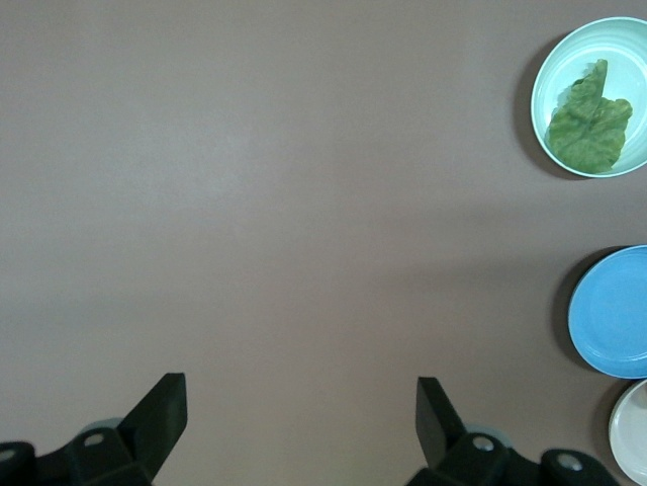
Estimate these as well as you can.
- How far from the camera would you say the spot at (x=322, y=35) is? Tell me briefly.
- The depth of the spot at (x=322, y=35) is 52.5 centimeters.
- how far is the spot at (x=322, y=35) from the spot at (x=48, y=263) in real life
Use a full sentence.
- Going straight from the spot at (x=48, y=263) to the spot at (x=322, y=35) covers 52.0 centimeters.
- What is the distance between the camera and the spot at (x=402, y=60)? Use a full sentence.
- The distance between the lens and the spot at (x=402, y=60) is 52.7 centimeters.
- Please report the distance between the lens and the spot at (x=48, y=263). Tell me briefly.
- The camera depth at the spot at (x=48, y=263) is 58.4 centimeters.
